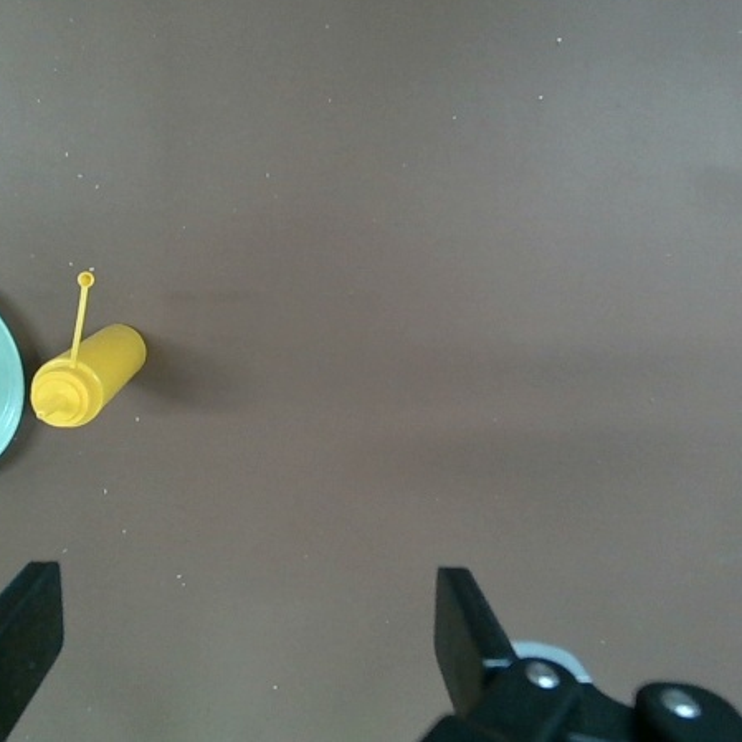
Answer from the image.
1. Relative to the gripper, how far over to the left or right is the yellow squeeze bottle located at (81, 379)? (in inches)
left 5.0
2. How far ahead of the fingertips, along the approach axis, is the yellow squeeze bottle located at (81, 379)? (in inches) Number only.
10.0
